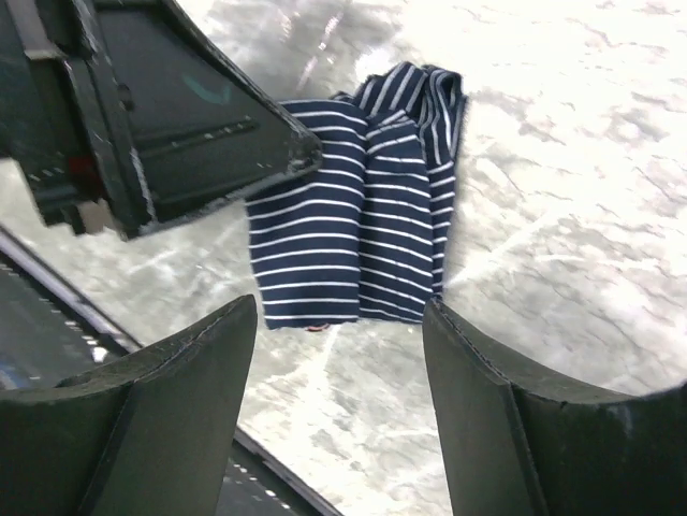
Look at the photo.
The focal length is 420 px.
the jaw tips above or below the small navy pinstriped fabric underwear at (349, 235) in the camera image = Below.
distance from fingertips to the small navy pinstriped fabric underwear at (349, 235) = 3.8 cm.
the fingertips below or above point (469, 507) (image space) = Above.
